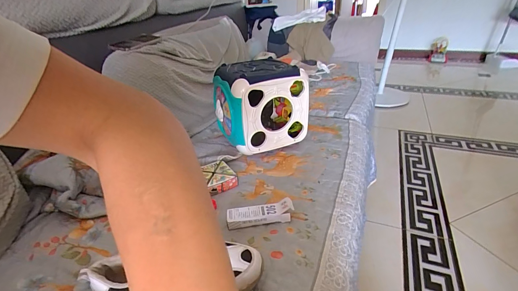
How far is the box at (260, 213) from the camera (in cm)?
55.4
